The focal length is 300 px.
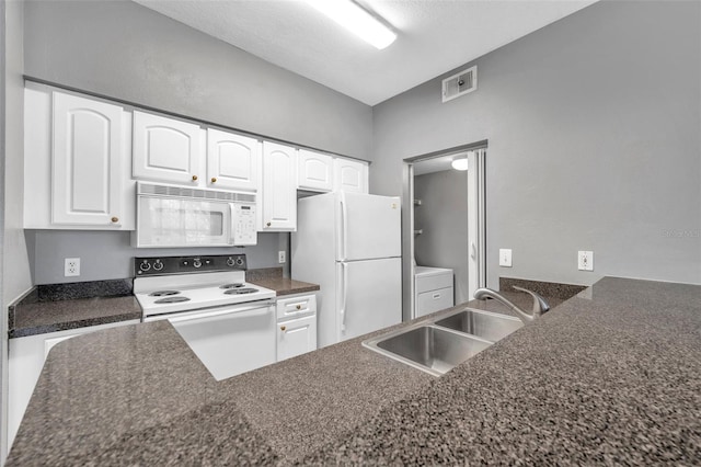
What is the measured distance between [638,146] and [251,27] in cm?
257

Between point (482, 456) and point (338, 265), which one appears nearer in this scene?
point (482, 456)

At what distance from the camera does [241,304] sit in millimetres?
2014

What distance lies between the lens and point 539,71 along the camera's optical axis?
207cm

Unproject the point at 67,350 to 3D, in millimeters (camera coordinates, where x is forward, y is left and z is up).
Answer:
(697, 663, -273)

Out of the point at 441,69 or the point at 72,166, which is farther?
the point at 441,69

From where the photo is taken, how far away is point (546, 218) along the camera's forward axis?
2.04 m

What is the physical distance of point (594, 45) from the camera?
1.85 m

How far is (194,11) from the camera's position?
1.98m

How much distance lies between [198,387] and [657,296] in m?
1.66

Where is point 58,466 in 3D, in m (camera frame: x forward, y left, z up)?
(0.32, 0.31, -0.25)

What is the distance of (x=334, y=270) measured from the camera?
7.84 feet

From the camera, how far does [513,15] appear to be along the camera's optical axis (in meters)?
1.96

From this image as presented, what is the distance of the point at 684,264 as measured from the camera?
1557mm

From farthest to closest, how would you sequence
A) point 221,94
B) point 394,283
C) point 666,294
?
point 394,283, point 221,94, point 666,294

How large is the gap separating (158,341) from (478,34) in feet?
8.52

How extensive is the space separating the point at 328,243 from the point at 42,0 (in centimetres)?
220

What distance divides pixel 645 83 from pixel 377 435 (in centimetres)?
237

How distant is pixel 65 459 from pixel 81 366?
366mm

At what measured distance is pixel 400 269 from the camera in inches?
113

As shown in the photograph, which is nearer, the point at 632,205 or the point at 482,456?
the point at 482,456

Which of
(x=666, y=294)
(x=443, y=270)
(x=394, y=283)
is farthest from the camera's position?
(x=443, y=270)

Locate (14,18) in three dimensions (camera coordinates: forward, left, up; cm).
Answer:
(142, 160, 102)
